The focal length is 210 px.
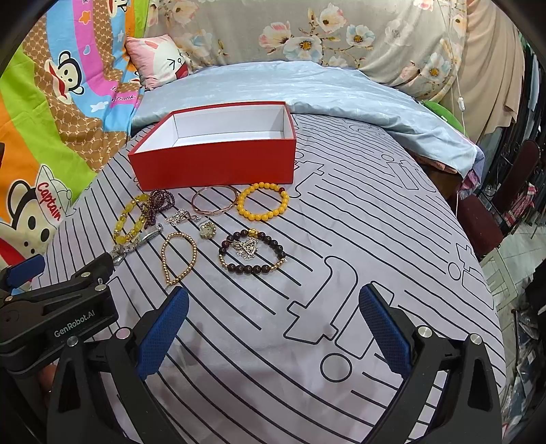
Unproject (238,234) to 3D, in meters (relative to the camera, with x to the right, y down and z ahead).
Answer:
(-0.037, 0.005, 0.220)

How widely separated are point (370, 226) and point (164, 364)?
256 mm

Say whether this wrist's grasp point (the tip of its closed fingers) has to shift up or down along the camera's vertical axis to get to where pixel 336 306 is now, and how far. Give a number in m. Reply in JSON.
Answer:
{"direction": "down", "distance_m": 0.030}

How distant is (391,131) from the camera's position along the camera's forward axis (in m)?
0.487

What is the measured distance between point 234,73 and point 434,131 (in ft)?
2.877

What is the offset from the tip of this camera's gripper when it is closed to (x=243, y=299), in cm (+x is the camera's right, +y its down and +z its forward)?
(-2.8, 2.4, 4.8)

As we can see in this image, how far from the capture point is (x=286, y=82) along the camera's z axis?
0.634 meters

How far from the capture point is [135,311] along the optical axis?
160 millimetres

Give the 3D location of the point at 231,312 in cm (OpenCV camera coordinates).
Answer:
(-3.6, 7.0, 16.8)

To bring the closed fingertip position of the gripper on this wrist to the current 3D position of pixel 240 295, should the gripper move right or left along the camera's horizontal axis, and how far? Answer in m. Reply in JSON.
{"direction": "left", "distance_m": 0.031}

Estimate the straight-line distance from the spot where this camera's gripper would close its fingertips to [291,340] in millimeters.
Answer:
58

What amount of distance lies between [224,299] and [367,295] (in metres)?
0.123

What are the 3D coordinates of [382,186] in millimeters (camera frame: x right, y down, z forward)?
(160, -64, 282)

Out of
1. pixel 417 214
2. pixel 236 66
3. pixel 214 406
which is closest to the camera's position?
pixel 214 406

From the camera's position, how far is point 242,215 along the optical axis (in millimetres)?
244

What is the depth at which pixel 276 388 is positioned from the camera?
126 millimetres

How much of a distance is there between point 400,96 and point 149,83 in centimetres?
124.0

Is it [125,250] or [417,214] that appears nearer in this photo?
[125,250]

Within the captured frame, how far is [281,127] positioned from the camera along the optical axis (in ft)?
1.283

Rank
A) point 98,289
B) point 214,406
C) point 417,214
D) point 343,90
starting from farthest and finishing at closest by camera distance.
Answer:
point 343,90 > point 417,214 > point 214,406 > point 98,289

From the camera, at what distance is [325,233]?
0.227m

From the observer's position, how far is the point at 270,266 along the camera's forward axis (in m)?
0.201

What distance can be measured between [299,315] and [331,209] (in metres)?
0.136

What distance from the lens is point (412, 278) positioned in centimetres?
18.6

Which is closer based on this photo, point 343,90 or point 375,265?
point 375,265

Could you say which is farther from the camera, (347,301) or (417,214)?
(417,214)

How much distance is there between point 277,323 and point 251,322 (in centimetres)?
2.2
